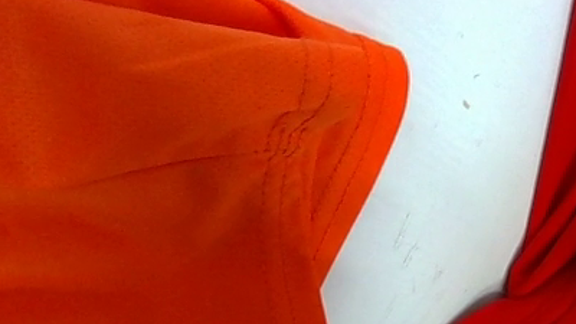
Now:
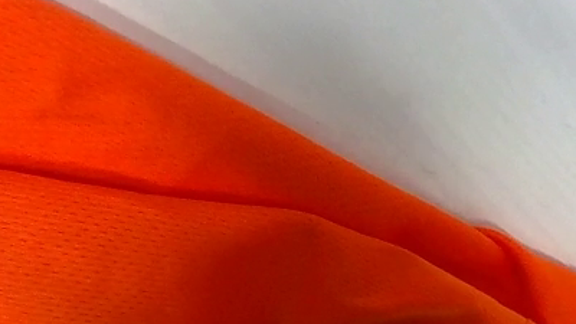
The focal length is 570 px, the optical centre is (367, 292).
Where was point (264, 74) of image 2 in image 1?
out of view
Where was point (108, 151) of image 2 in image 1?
out of view
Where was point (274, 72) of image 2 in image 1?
out of view
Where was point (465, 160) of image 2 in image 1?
out of view
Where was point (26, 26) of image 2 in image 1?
out of view
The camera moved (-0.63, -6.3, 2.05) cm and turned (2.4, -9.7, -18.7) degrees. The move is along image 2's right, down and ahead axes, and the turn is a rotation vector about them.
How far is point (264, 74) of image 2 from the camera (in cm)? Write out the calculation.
Same point in image 1: out of view, so can't triangulate
Depth ≈ 10.9 cm
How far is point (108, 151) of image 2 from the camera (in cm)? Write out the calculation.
Same point in image 1: out of view, so can't triangulate
Depth ≈ 10.2 cm
